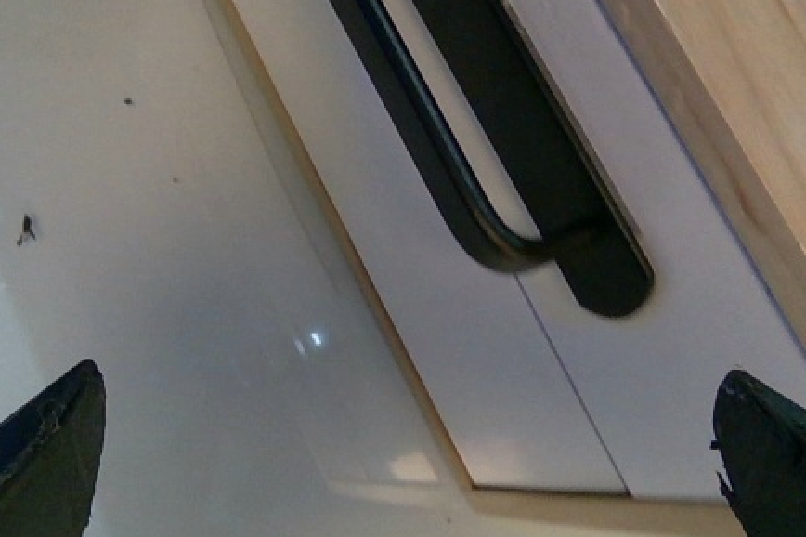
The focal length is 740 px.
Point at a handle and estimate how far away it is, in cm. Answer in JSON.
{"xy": [589, 240], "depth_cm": 18.5}
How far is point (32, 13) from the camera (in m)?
0.338
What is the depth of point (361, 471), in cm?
32.4
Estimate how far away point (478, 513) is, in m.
0.325
